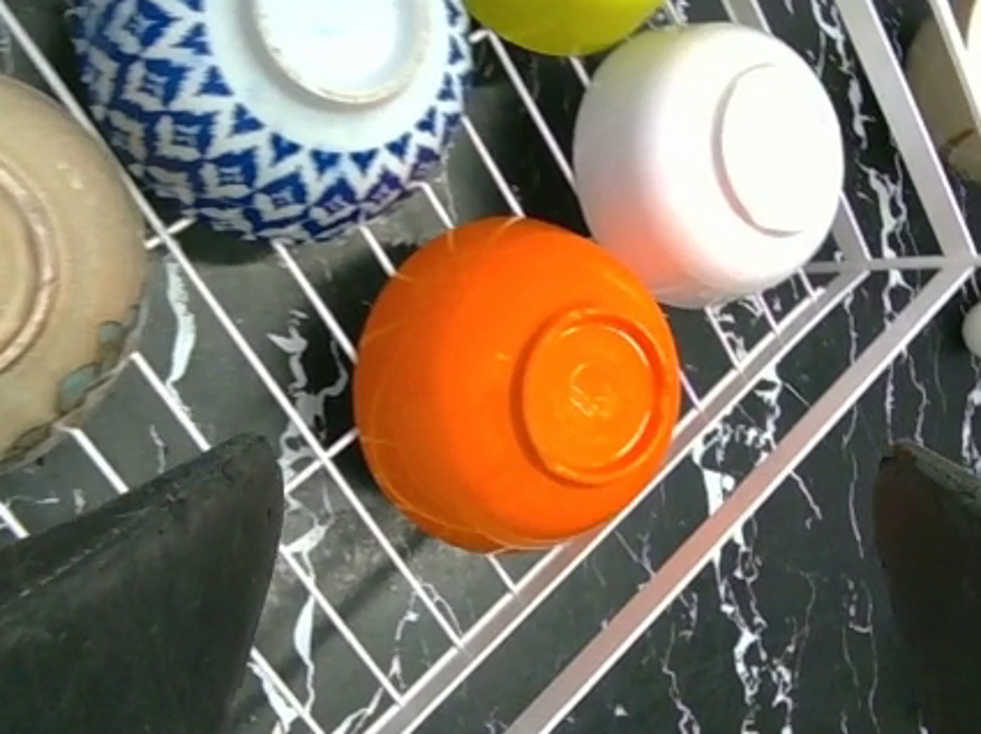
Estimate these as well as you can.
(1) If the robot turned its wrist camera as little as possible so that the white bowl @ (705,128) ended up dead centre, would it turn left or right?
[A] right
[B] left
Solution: [A] right
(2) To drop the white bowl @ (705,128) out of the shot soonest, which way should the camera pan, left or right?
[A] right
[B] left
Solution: [B] left
